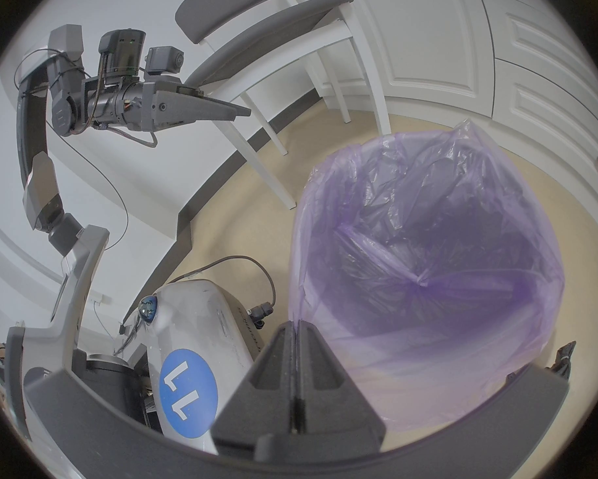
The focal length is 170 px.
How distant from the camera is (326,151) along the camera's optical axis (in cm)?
62.4

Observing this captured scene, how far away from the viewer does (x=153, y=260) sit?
698mm

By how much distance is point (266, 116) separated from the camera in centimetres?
86.3

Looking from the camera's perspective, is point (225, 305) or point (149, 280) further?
point (149, 280)

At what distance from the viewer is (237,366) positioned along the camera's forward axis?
5.59 inches

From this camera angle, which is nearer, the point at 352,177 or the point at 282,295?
the point at 352,177

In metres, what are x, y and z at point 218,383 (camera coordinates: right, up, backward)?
(-0.076, -0.139, -0.123)

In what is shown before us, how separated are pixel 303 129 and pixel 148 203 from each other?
92.8 cm

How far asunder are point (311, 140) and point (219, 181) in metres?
0.595

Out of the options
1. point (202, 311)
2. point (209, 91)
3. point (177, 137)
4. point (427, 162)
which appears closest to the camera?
point (427, 162)

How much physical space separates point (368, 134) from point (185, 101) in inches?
25.62

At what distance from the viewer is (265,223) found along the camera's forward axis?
0.576 metres

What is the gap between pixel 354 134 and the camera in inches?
23.48

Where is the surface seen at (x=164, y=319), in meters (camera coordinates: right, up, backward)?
(-0.180, -0.108, -0.176)

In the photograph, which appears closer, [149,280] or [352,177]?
[352,177]

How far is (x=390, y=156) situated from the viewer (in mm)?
162

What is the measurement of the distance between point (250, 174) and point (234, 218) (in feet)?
0.970

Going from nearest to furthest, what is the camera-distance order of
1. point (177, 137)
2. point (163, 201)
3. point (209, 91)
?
1. point (209, 91)
2. point (177, 137)
3. point (163, 201)

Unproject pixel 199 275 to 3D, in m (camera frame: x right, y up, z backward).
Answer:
(-0.411, -0.150, -0.633)

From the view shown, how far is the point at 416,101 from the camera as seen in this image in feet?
1.348

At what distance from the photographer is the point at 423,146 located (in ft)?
0.469

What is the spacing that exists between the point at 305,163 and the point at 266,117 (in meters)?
0.528

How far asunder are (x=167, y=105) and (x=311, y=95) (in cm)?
117.4
